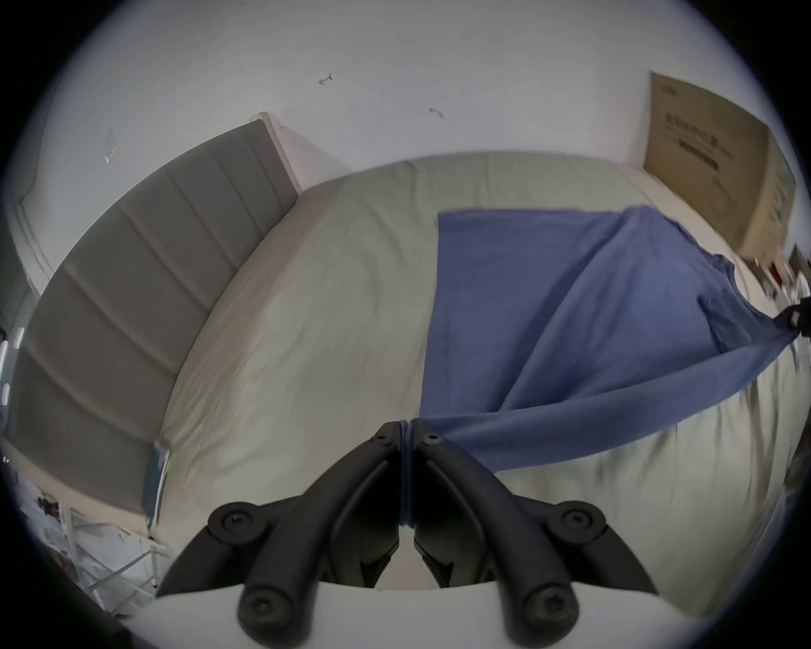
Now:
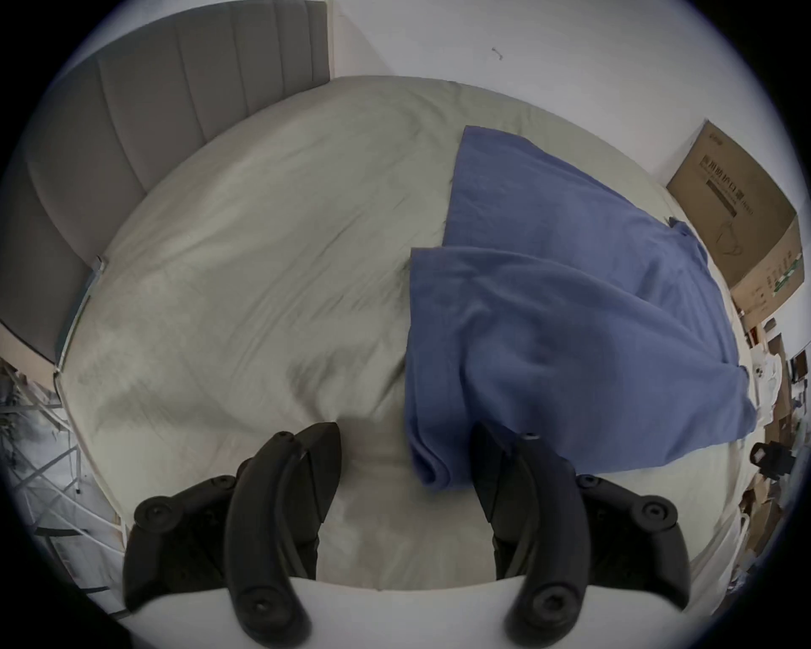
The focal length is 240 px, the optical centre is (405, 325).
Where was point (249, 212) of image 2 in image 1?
[275, 436]
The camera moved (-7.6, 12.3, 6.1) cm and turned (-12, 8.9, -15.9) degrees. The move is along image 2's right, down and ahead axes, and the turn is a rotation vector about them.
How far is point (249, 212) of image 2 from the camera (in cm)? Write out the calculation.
Match in image 1: (275, 436)
Lens distortion: too large to triangulate
Depth ≈ 15.8 cm
